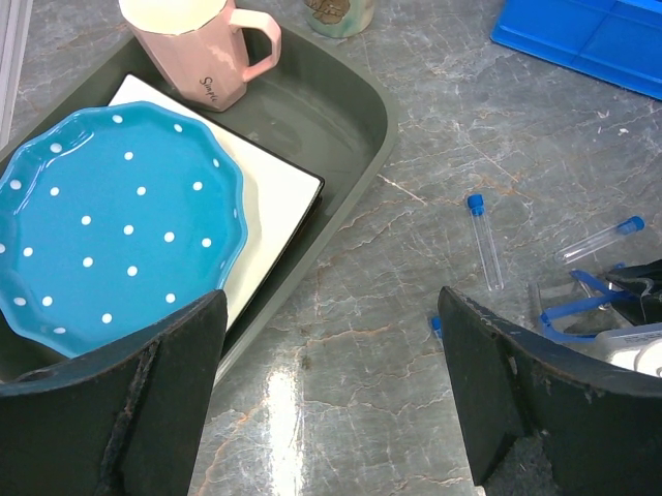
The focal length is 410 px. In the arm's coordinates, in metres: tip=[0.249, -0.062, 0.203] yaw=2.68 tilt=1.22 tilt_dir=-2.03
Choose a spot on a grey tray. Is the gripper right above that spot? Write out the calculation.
Grey tray: at (318, 111)
Spot straight below the gripper: (339, 350)
Error right in the picture ≈ -0.019 m
Error up in the picture ≈ 0.226 m
Picture right, in the arm's axes = (cos(yaw), sin(yaw)) = (cos(2.68), sin(2.68)) = (-0.895, 0.445)
Picture up, in the arm's axes = (-sin(yaw), cos(yaw)) = (-0.445, -0.895)
Move = error right × picture right + error up × picture up = -0.019 × (-0.895, 0.445) + 0.226 × (-0.445, -0.895) = (-0.084, -0.211) m
Goal = tip + move = (0.249, -0.062) + (-0.084, -0.211) = (0.165, -0.273) m
Length of the move = √((-0.084)² + (-0.211)²) = 0.227 m
Lined up (within 0.02 m)? 0.227 ≥ 0.02, so no
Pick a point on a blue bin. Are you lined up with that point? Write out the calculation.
Blue bin: at (607, 40)
Spot straight below the gripper: (339, 350)
Error right in the picture ≈ 0.247 m
Error up in the picture ≈ 0.266 m
Picture right, in the arm's axes = (cos(yaw), sin(yaw)) = (cos(2.68), sin(2.68)) = (-0.895, 0.445)
Picture up, in the arm's axes = (-sin(yaw), cos(yaw)) = (-0.445, -0.895)
Move = error right × picture right + error up × picture up = 0.247 × (-0.895, 0.445) + 0.266 × (-0.445, -0.895) = (-0.339, -0.128) m
Goal = tip + move = (0.249, -0.062) + (-0.339, -0.128) = (-0.090, -0.190) m
Length of the move = √((-0.339)² + (-0.128)²) = 0.362 m
Lined up (within 0.02 m)? 0.362 ≥ 0.02, so no
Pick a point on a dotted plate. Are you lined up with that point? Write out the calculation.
Dotted plate: at (122, 222)
Spot straight below the gripper: (339, 350)
Error right in the picture ≈ -0.167 m
Error up in the picture ≈ 0.092 m
Picture right, in the arm's axes = (cos(yaw), sin(yaw)) = (cos(2.68), sin(2.68)) = (-0.895, 0.445)
Picture up, in the arm's axes = (-sin(yaw), cos(yaw)) = (-0.445, -0.895)
Move = error right × picture right + error up × picture up = -0.167 × (-0.895, 0.445) + 0.092 × (-0.445, -0.895) = (0.109, -0.157) m
Goal = tip + move = (0.249, -0.062) + (0.109, -0.157) = (0.358, -0.219) m
Length of the move = √(0.109² + (-0.157)²) = 0.191 m
Lined up (within 0.02 m)? 0.191 ≥ 0.02, so no
